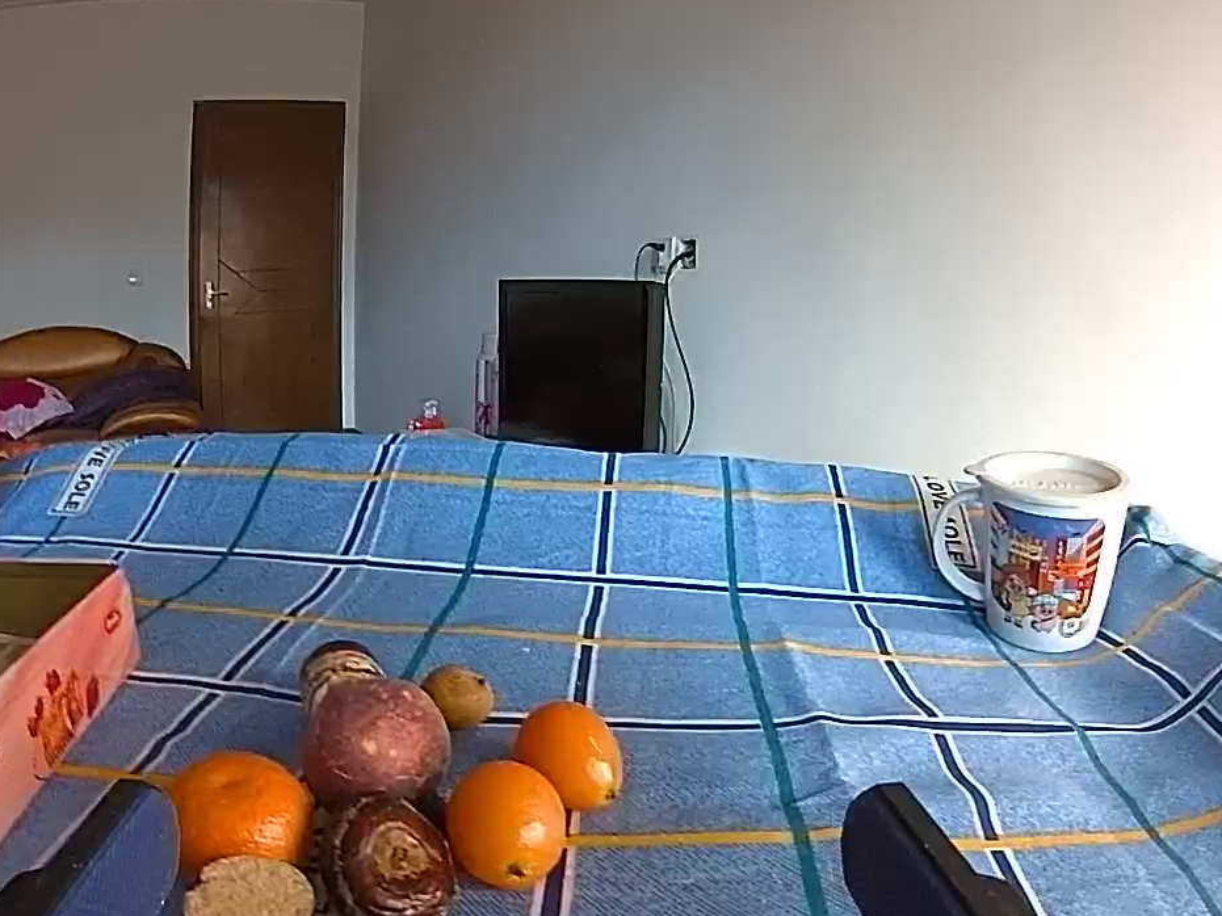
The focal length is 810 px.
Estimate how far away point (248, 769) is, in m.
0.222
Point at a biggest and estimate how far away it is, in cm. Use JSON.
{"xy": [238, 807], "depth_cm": 20.9}
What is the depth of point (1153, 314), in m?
0.824
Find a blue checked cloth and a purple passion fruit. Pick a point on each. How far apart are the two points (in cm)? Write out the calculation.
Blue checked cloth: pixel (760, 570), depth ≈ 47.0 cm
Purple passion fruit: pixel (373, 740), depth ≈ 23.6 cm
Difference in the image plane ≈ 19.8 cm
Depth difference = 47.0 - 23.6 = 23.4 cm
Distance = √(difference in the image plane² + depth difference²) = √(19.8² + 23.4²) = 30.7 cm
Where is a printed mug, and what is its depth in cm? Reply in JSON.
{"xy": [1048, 551], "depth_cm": 36.2}
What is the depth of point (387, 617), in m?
0.418
